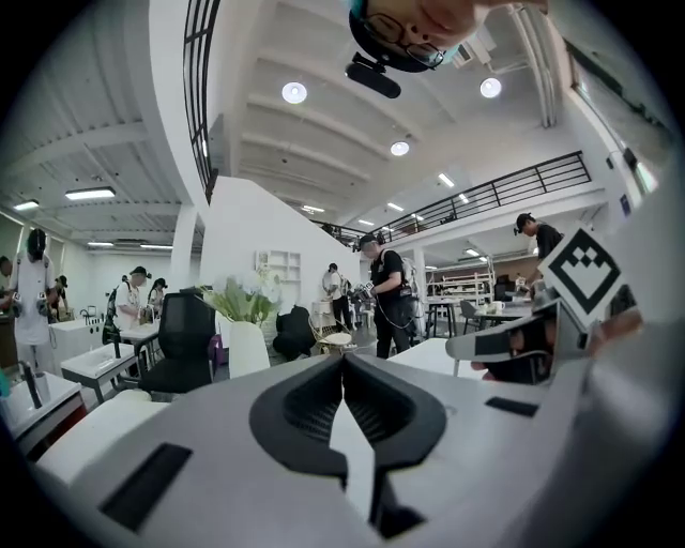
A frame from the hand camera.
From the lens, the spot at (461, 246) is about 5393 millimetres away.
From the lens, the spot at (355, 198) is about 8808 millimetres away.
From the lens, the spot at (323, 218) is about 10442 millimetres away.
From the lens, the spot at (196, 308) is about 1120 millimetres away.
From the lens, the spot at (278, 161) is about 5813 millimetres away.
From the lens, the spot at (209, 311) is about 1201 millimetres away.
